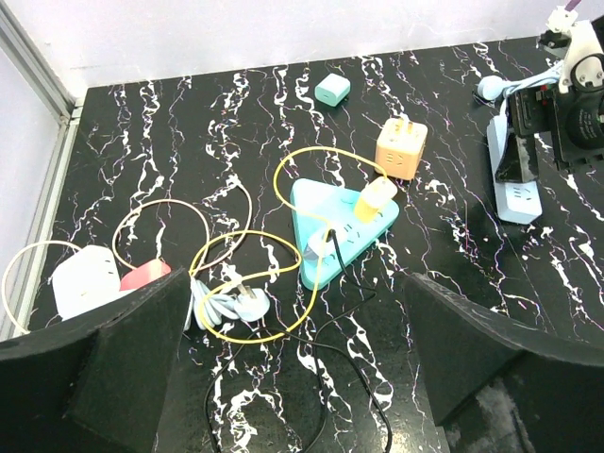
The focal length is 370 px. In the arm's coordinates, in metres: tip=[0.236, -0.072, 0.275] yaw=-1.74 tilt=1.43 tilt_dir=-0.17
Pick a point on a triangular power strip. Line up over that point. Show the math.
Triangular power strip: pixel (330, 202)
Going straight down, the gripper lands at: (309, 389)
Error right in the image: about 0.028 m
Error up in the image: about 0.206 m
Image right, in the arm's axes = (cos(yaw), sin(yaw)) = (cos(-1.74), sin(-1.74)) = (-0.168, -0.986)
Image up, in the arm's axes = (-sin(yaw), cos(yaw)) = (0.986, -0.168)
Move = error right * image right + error up * image up = 0.028 * (-0.168, -0.986) + 0.206 * (0.986, -0.168) = (0.198, -0.062) m
New position = tip + move = (0.236, -0.072) + (0.198, -0.062) = (0.434, -0.134) m
Length of the move = sqrt(0.198^2 + (-0.062)^2) = 0.207 m
Lined up before moving (within 0.02 m)? 0.207 >= 0.02, so no
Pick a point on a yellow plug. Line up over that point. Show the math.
Yellow plug: pixel (401, 141)
Going straight down, the gripper lands at: (309, 389)
Error right in the image: about 0.121 m
Error up in the image: about 0.290 m
Image right, in the arm's axes = (cos(yaw), sin(yaw)) = (cos(-1.74), sin(-1.74)) = (-0.168, -0.986)
Image up, in the arm's axes = (-sin(yaw), cos(yaw)) = (0.986, -0.168)
Move = error right * image right + error up * image up = 0.121 * (-0.168, -0.986) + 0.290 * (0.986, -0.168) = (0.266, -0.168) m
New position = tip + move = (0.236, -0.072) + (0.266, -0.168) = (0.502, -0.240) m
Length of the move = sqrt(0.266^2 + (-0.168)^2) = 0.315 m
Lined up before moving (within 0.02 m)? 0.315 >= 0.02, so no
